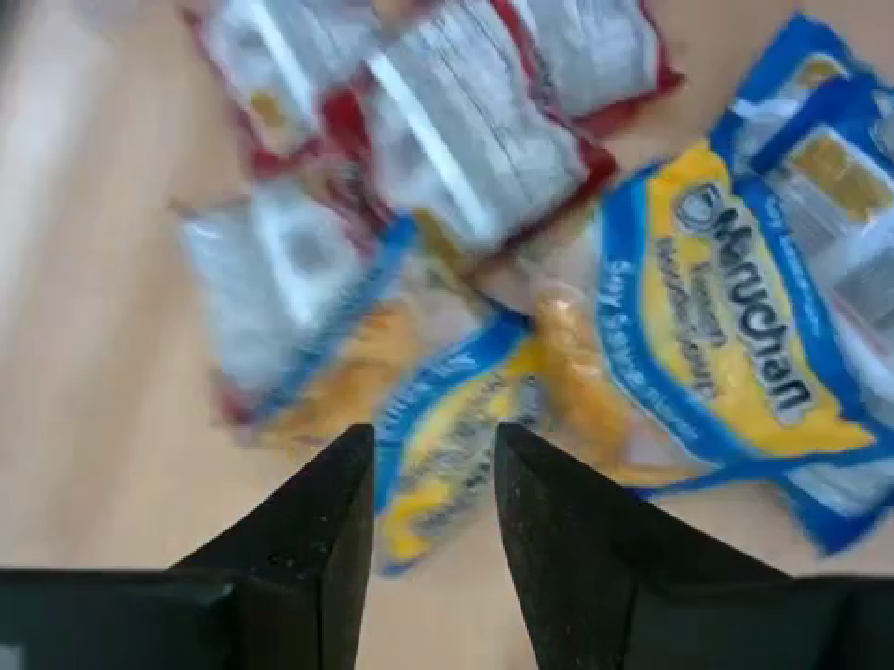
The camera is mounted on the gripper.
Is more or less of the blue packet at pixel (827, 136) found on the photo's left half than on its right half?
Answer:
Less.
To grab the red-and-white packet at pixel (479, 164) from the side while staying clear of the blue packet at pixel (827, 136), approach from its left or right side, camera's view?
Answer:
Left.
